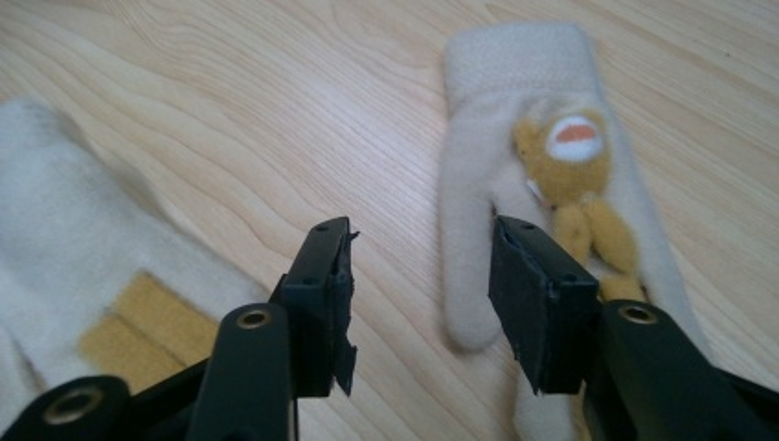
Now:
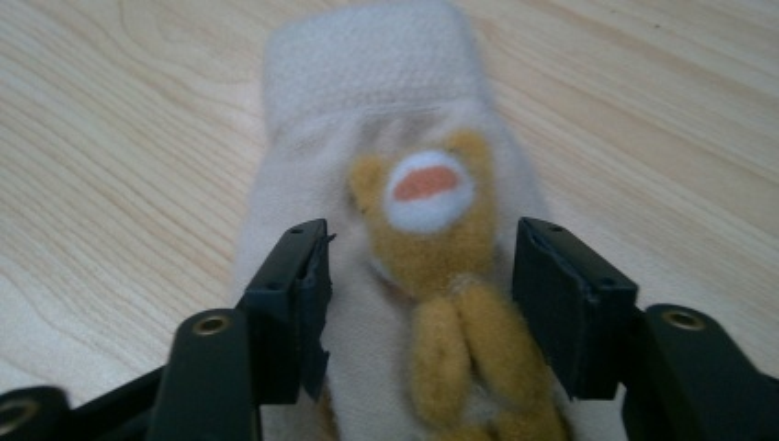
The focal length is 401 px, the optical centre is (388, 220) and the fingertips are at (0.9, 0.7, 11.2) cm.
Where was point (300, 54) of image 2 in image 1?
[478, 52]
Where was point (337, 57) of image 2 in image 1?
[504, 56]
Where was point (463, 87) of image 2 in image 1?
[587, 84]
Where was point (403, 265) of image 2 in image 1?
[558, 181]
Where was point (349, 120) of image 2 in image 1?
[513, 97]
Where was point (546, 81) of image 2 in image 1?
[639, 87]
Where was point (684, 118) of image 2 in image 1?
[740, 121]
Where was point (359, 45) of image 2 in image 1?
[519, 49]
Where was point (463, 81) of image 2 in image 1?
[587, 80]
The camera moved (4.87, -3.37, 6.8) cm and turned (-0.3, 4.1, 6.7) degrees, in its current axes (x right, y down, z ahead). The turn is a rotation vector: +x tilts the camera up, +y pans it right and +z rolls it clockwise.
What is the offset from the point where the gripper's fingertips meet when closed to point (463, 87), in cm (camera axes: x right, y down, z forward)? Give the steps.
In image 1: (587, 84)
Lens distortion: small
With the camera's turn undone = (587, 84) rotated by (0.3, -4.1, -6.7) degrees = (536, 66)
Disparity in x = 536 - 463 = 73 px
Pixels from centre = 536 - 388 = 148 px
Depth = (focal length × move right - pixels from centre × move ahead) / disparity = (401 × 4.87 - 148 × 6.8) / 73 = (1952.87 - 1006.4) / 73 = 946.47 / 73 = 13.0 cm
Right of the camera = (x - centre x) × depth / focal length = (463 - 388) × 13.0 / 401 = 2.4 cm
Down from the camera = (y - centre y) × depth / focal length = (87 - 220) × 13.0 / 401 = -4.3 cm
Offset = (right, down, depth) - fingertips = (2.4, -4.3, 13.0) - (0.9, 0.7, 11.2) = (1.5, -5.0, 1.8) cm
Between the fingers? no
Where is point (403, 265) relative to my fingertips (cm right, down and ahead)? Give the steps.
In image 1: (558, 181)
Lens distortion: small
With the camera's turn undone = (558, 181) rotated by (0.3, -4.1, -6.7) degrees = (520, 163)
Disparity in x = 520 - 403 = 117 px
Pixels from centre = 520 - 388 = 132 px
Depth = (focal length × move right - pixels from centre × move ahead) / disparity = (401 × 4.87 - 132 × 6.8) / 117 = (1952.87 - 897.6) / 117 = 1055.27 / 117 = 9.0 cm
Right of the camera = (x - centre x) × depth / focal length = (403 - 388) × 9.0 / 401 = 0.3 cm
Down from the camera = (y - centre y) × depth / focal length = (265 - 220) × 9.0 / 401 = 1.0 cm
Offset = (right, down, depth) - fingertips = (0.3, 1.0, 9.0) - (0.9, 0.7, 11.2) = (-0.6, 0.3, -2.2) cm
Between the fingers? yes
